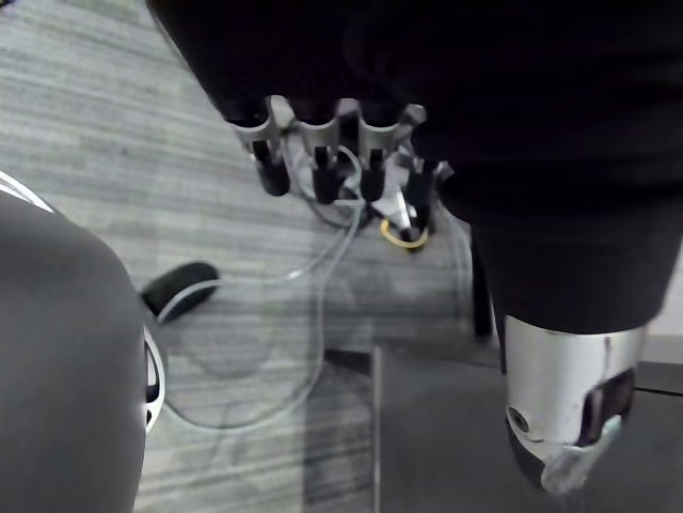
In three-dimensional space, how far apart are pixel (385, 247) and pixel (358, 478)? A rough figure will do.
19 inches.
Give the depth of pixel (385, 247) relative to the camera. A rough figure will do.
29 inches.
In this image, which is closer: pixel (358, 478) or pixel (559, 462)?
Pixel (559, 462).
